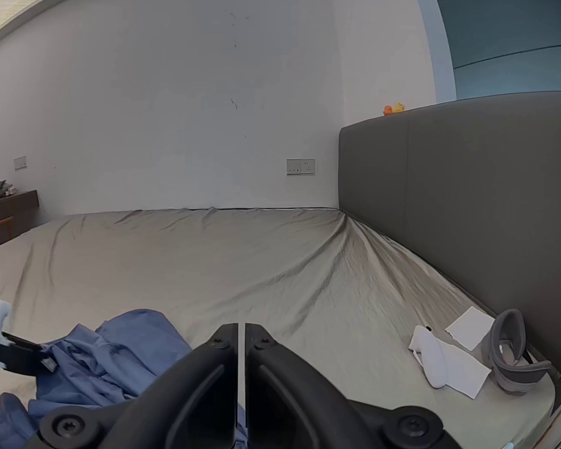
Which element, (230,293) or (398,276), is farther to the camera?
(398,276)

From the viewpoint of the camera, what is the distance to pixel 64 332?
0.338 metres

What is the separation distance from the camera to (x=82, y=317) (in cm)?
39.9

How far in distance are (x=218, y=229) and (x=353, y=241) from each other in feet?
1.898

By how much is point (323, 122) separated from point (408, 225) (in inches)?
35.54

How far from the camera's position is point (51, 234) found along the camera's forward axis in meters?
0.916

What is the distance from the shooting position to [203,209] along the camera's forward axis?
145.6cm

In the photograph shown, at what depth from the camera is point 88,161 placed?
4.115 feet

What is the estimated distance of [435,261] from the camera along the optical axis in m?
0.666

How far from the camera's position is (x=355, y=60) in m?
1.158

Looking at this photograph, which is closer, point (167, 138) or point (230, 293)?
point (230, 293)

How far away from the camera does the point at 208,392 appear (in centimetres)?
6.3

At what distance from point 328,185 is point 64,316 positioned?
4.865 ft

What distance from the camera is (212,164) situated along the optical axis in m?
1.404

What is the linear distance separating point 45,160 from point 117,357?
1.859 metres

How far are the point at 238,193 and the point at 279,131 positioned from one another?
1.502ft

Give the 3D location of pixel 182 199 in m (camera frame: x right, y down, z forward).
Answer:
(-0.606, -0.161, 1.431)

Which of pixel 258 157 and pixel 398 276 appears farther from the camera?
pixel 258 157

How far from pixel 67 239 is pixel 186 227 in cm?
61.4

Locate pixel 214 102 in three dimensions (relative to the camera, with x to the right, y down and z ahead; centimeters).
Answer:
(-37.5, -73.5, 130.2)

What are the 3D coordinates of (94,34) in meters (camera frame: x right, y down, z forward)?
(-1.211, -1.357, 0.995)

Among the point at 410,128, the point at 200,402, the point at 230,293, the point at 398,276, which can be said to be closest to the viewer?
the point at 200,402

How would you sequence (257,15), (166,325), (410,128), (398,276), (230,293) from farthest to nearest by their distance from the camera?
(257,15)
(410,128)
(398,276)
(230,293)
(166,325)
